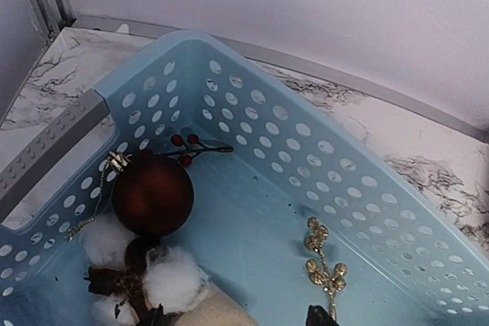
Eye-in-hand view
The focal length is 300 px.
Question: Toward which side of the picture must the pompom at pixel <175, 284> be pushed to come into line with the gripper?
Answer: Right

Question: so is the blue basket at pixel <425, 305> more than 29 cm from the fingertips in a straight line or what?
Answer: Nope

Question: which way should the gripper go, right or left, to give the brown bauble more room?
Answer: Right

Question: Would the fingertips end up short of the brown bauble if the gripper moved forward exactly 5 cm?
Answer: Yep

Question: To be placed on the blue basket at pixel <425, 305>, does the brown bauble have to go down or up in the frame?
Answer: Down

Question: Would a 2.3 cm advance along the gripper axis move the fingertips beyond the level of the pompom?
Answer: Nope

